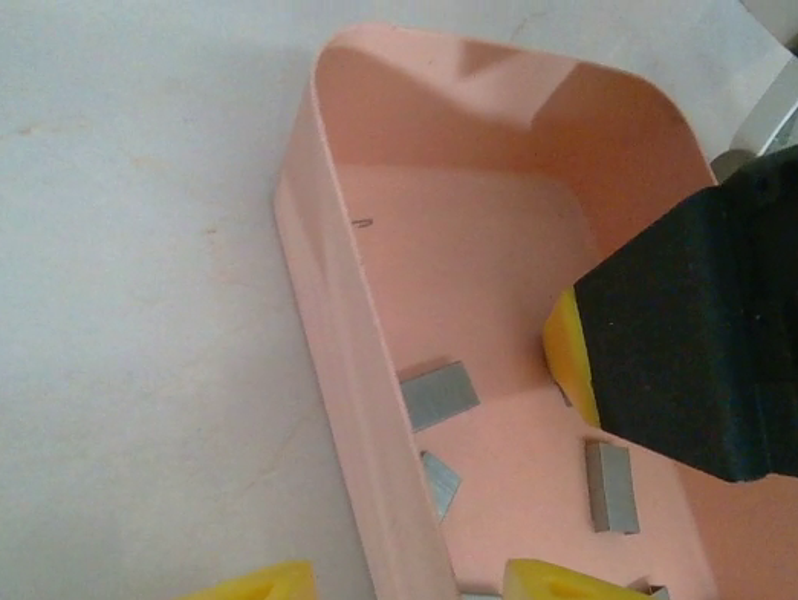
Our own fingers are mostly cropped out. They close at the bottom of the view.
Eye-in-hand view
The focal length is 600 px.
How long is a straight line from the fingertips to the pink tray at (465, 175) (centimeters)? Answer in JSON.
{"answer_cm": 13.4}

